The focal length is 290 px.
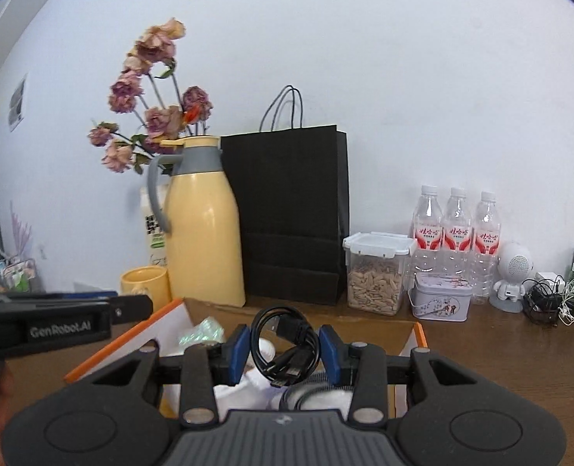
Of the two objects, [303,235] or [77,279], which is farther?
[77,279]

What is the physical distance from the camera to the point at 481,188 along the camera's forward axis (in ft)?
1.602

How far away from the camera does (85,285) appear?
105.2 cm

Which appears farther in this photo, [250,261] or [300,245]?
[250,261]

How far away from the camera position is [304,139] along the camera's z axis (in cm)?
49.6

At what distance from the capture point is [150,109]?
47.9 cm

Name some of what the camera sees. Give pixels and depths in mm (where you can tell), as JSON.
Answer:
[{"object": "coiled black USB cable", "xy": [286, 344]}, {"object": "box", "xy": [420, 334], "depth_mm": 277}]

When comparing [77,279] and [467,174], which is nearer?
[467,174]

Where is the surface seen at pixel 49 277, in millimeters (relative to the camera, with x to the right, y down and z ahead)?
(-1337, 207, 1210)

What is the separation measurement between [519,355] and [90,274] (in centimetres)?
138.7

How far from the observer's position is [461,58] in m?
0.443

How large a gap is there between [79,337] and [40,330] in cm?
2.2

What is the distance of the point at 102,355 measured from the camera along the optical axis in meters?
0.242

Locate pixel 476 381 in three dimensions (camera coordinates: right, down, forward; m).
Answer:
(0.054, 0.040, 0.060)

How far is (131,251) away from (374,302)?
2.575ft

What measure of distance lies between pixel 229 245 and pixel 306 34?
19.88 inches

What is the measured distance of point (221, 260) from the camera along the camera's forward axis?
47.3cm

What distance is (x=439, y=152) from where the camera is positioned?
20.06 inches
